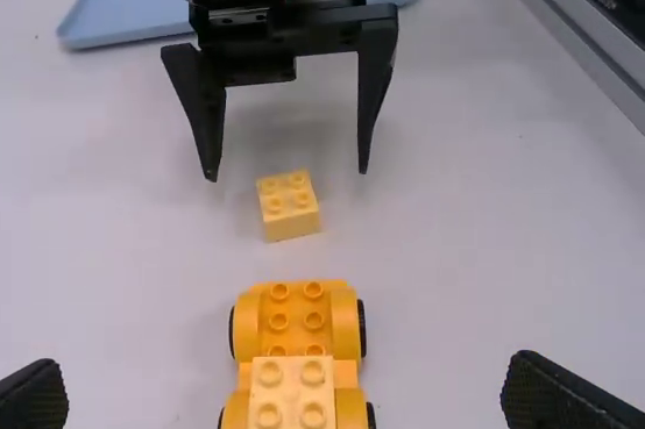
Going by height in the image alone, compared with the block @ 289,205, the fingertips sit lower.
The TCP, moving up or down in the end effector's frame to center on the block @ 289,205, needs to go 4 centimetres down.
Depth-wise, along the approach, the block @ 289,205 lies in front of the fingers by 17 centimetres.
